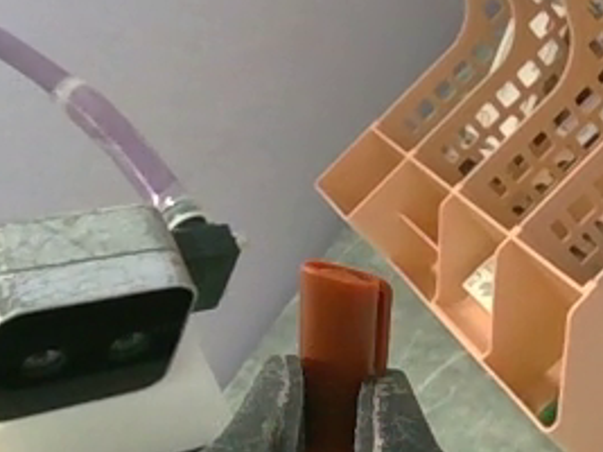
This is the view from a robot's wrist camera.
Comparing the spot at pixel x=497, y=59 and the spot at pixel x=366, y=446, the smaller distance from the camera belongs to the spot at pixel x=366, y=446.
The spot at pixel x=263, y=261 is farther from the camera than the spot at pixel x=387, y=200 by eighteen centimetres.
Measured point to point, the spot at pixel x=120, y=328 and the spot at pixel x=486, y=175 are forty-three centimetres apart.
The estimated distance from the spot at pixel x=263, y=261 to the spot at pixel x=536, y=39 is thirty-two centimetres.
The distance of the spot at pixel x=387, y=200 from the spot at pixel x=497, y=59 is about thirteen centimetres.
The range from the camera to the spot at pixel x=486, y=175 is sixty-one centimetres.
In this photo, of the spot at pixel x=536, y=39 and the spot at pixel x=120, y=328, the one closer to the camera is the spot at pixel x=120, y=328.
